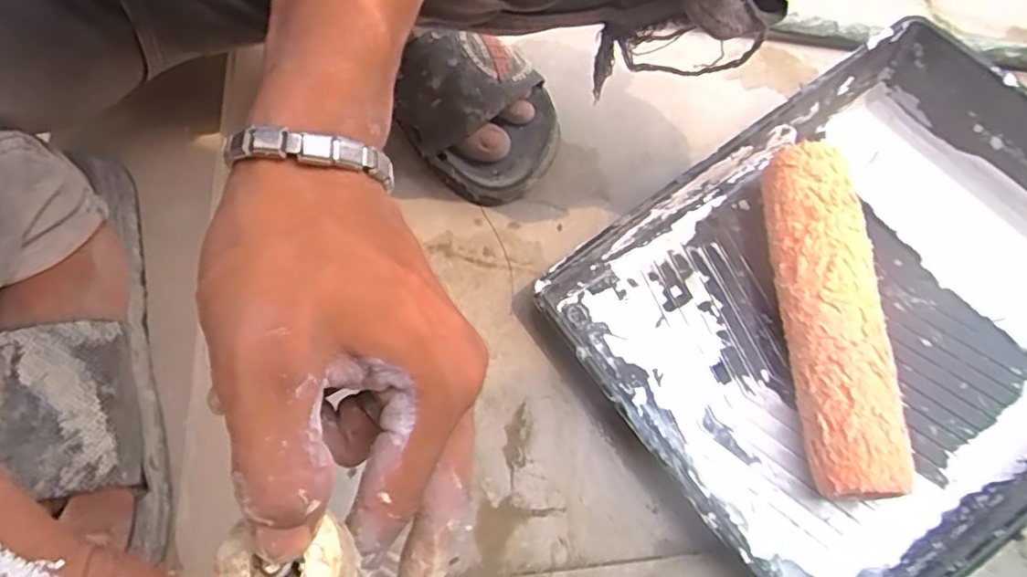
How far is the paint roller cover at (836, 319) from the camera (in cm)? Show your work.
Edge pixels: (802, 141), (866, 497)
Real size ≈ 23.7 cm
Apparent size = √((866 - 802)² + (497 - 141)²) = 362 px
Focal length ≈ 640 px
Depth = focal length · real size / apparent size = 640 · 23.7 / 362 = 41.9 cm
